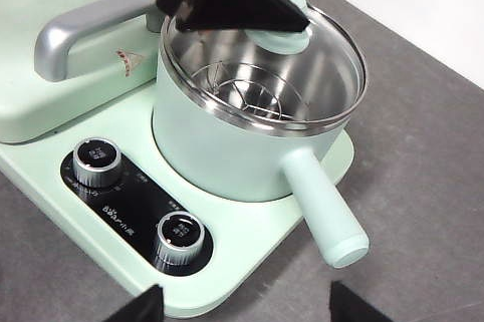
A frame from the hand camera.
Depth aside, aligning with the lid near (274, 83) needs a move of 1.0 inches to the right and 0.6 inches up.
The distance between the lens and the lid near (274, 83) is 15.5 inches.
